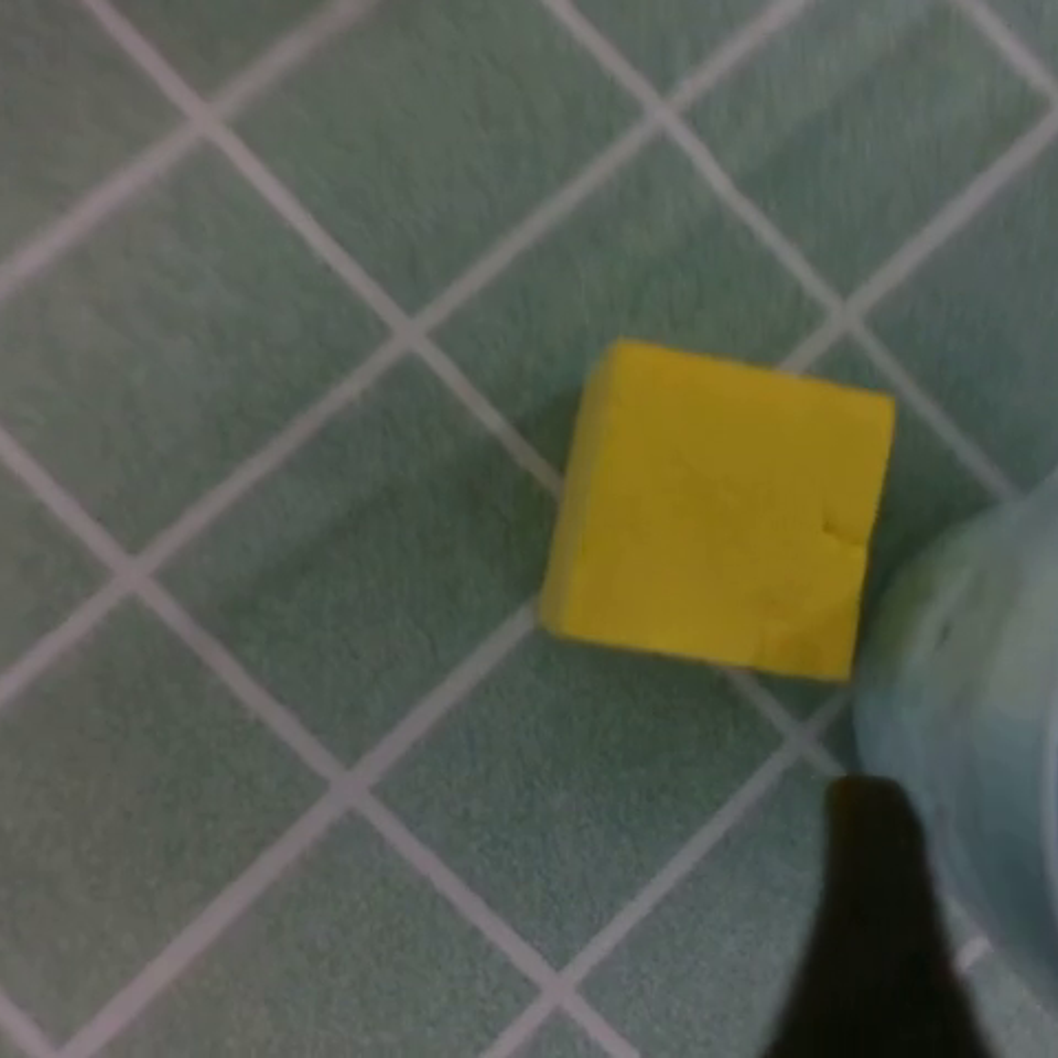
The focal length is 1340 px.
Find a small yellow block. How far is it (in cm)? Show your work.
Pixel: (724, 483)
Edges: (691, 656), (748, 366)
Size in pixels = √((748 - 691)² + (656 - 366)²) = 296 px
True size ≈ 3.7 cm
Depth = focal length · true size / size in pixels = 1340 · 3.7 / 296 = 16.8 cm
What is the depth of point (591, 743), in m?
0.196
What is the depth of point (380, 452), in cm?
19.5
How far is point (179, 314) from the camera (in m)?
0.192
